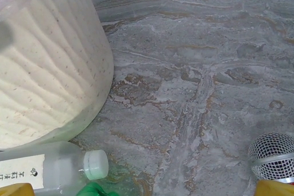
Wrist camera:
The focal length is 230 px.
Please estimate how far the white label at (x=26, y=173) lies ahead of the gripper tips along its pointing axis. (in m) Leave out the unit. 0.104
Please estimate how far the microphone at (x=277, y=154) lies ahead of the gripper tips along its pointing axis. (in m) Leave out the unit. 0.089
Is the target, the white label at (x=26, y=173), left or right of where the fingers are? left
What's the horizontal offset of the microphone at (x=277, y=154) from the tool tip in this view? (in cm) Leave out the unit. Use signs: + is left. -11.7
